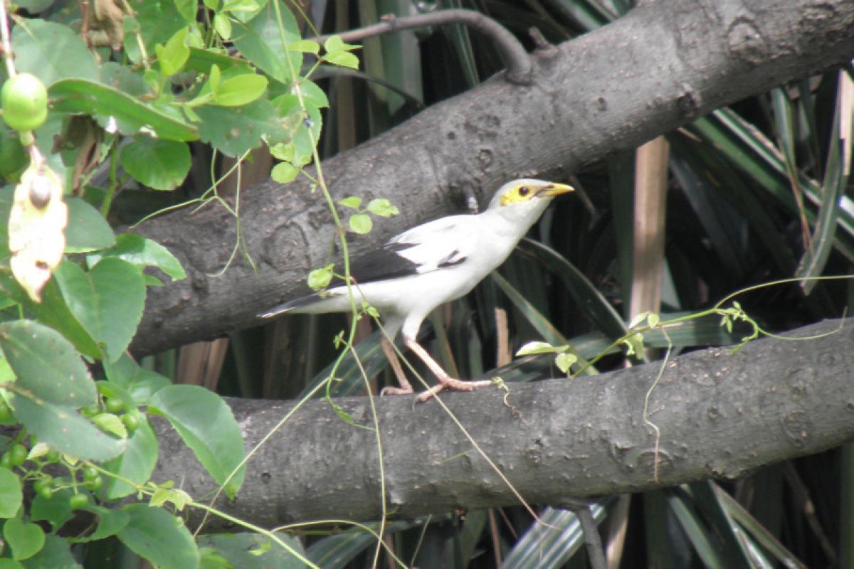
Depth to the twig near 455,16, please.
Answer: The camera is 37.8 inches from the twig near 455,16.
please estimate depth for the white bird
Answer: It's about 42.2 inches away.
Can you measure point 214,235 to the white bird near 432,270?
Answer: Best guess: 7.6 inches.
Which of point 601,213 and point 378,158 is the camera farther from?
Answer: Point 601,213 is the farther one.
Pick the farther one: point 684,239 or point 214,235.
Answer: That's point 684,239.
